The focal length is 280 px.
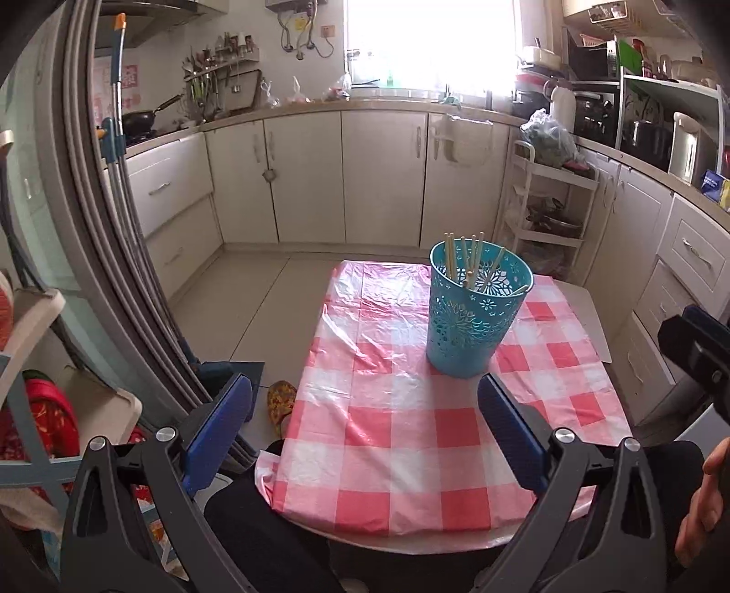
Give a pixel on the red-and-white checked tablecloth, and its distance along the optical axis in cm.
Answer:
(410,433), 30.7 cm

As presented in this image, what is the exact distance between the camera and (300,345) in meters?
1.001

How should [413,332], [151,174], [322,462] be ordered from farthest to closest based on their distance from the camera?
[151,174] → [413,332] → [322,462]

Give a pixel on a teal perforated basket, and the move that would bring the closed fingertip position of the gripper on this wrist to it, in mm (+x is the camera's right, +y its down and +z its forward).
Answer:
[474,314], offset (123, -14, 160)

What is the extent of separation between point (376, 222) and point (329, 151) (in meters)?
0.414

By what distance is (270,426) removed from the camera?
2.391ft

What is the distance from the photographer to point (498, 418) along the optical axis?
0.088m

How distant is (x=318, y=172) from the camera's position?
1206 mm

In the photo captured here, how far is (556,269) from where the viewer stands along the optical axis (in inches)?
43.39

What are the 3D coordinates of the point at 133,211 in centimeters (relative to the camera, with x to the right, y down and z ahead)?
(-42.7, -15.8, 37.6)

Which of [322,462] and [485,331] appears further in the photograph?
[485,331]

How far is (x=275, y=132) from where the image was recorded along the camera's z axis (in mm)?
1090

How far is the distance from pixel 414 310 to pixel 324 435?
0.268m

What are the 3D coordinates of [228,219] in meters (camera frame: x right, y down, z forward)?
(-0.748, -0.425, 1.399)

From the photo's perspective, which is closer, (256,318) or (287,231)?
(256,318)

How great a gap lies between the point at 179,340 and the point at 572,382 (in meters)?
0.800

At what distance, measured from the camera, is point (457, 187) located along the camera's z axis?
1153 millimetres

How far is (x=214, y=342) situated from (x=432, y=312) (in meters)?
0.954

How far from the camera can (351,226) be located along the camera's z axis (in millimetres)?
1367
